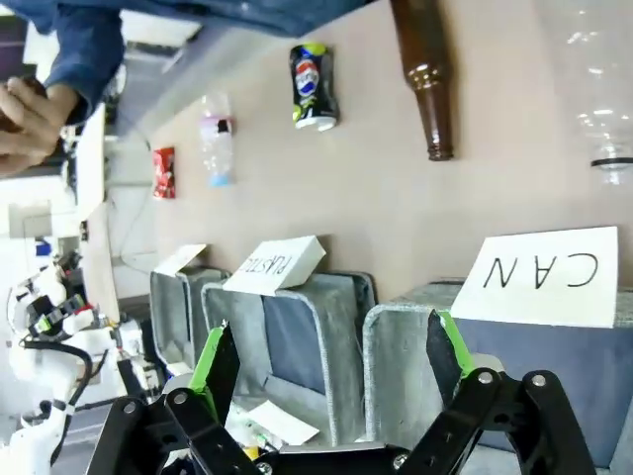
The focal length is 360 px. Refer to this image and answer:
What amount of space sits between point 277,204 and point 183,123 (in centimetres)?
37.0

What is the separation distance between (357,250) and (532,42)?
310mm

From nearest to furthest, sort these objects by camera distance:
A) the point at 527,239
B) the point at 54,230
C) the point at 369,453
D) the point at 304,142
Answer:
the point at 369,453, the point at 527,239, the point at 304,142, the point at 54,230

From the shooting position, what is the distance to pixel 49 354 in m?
0.602

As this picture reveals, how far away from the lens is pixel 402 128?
0.375 meters

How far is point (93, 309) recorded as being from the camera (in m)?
1.828

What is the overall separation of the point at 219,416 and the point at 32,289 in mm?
764

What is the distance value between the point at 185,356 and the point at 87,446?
4207 millimetres

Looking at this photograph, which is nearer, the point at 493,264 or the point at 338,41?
the point at 493,264

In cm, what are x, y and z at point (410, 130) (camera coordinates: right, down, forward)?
(9.7, -12.3, 36.7)

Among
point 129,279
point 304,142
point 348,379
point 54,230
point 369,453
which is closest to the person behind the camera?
point 369,453

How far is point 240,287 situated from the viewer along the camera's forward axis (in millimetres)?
456

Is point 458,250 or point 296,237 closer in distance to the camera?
point 458,250

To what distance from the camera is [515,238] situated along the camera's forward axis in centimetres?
27.2

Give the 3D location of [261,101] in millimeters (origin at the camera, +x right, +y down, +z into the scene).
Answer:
(-95, -228, 538)

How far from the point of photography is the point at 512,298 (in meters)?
0.228

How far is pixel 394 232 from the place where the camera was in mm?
398

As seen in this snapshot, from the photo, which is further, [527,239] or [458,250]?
[458,250]

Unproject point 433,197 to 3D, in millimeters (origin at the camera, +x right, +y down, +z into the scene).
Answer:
(117, -49, 359)

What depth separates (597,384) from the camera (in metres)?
0.243

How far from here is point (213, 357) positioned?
0.115 metres

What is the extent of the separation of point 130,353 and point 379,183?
1.644 metres

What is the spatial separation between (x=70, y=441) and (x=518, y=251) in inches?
201.72
